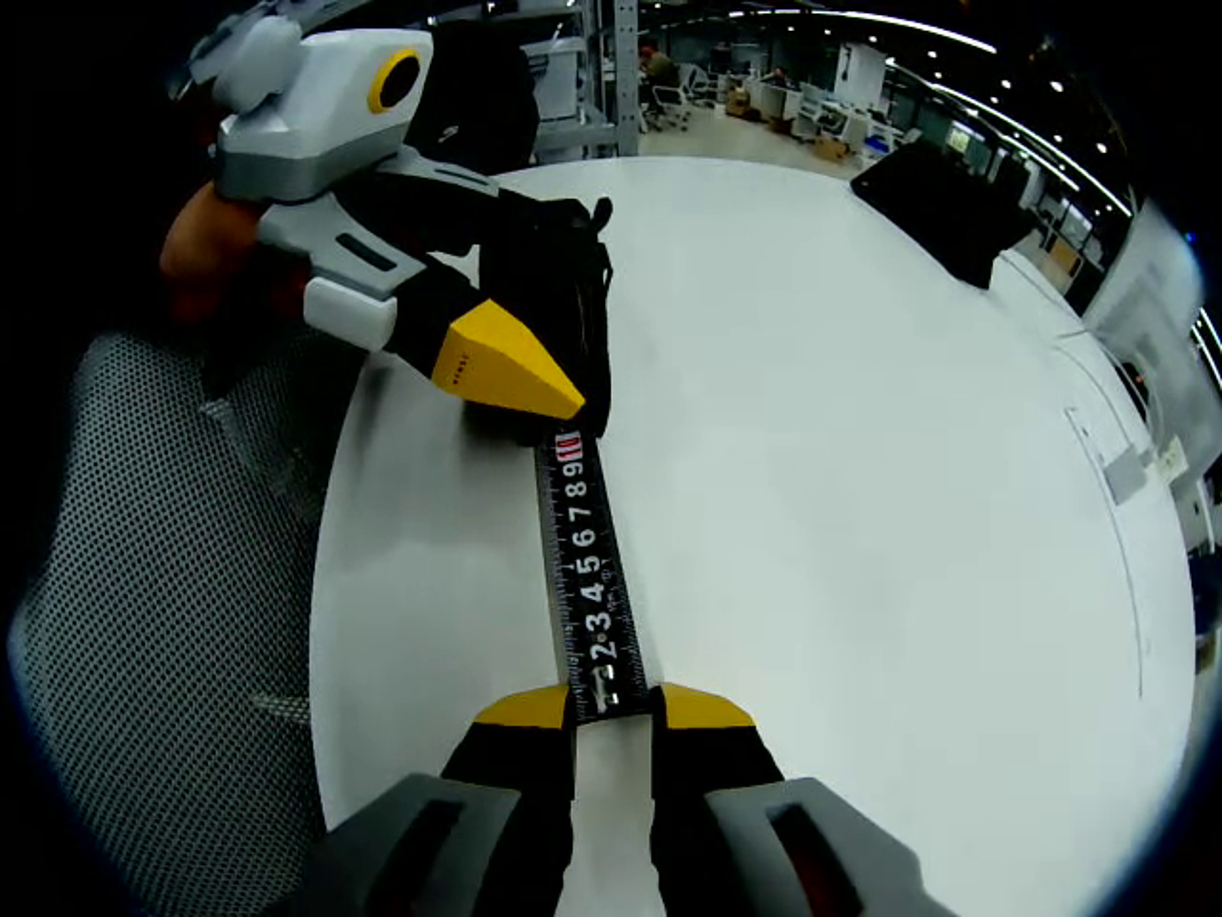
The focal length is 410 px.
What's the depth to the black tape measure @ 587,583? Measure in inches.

4.7 in.

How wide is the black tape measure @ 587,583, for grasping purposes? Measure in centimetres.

2.3 cm.

